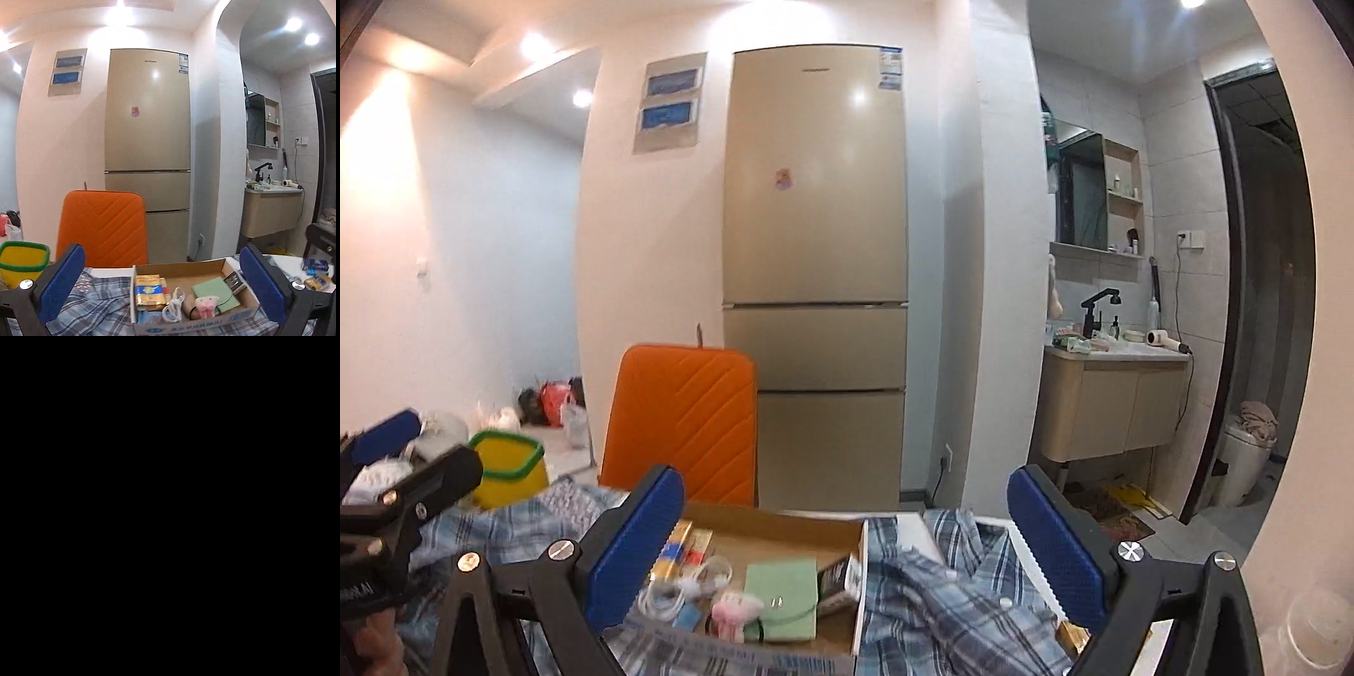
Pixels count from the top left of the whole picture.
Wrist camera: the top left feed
Between the small pink plush toy seen at (207, 304) and the bathroom vanity seen at (270, 210), the object deeper in the scene is the bathroom vanity.
The width of the fridge seen at (147, 141) is 50.9 cm.
Of the shallow cardboard box seen at (239, 316) and the fridge seen at (147, 141), the one with the larger depth is the fridge.
